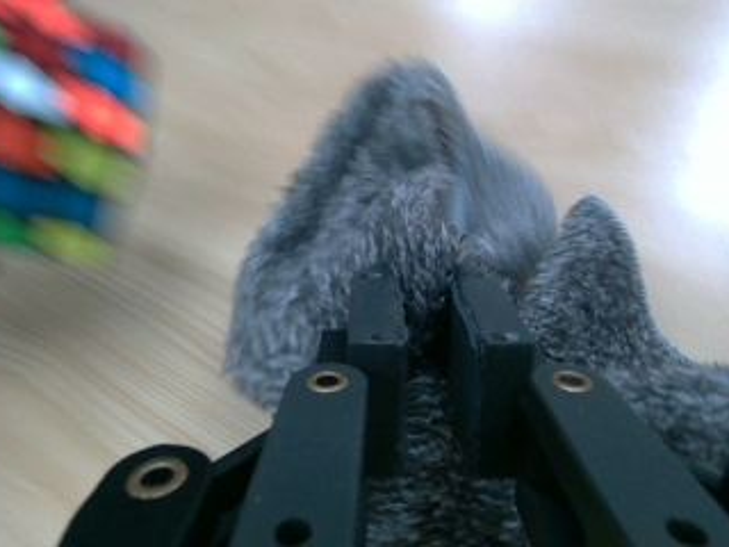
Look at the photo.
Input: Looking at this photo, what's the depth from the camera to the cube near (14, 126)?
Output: about 14.3 cm
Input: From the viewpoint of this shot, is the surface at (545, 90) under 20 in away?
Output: yes
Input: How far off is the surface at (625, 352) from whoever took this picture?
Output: about 13.0 cm
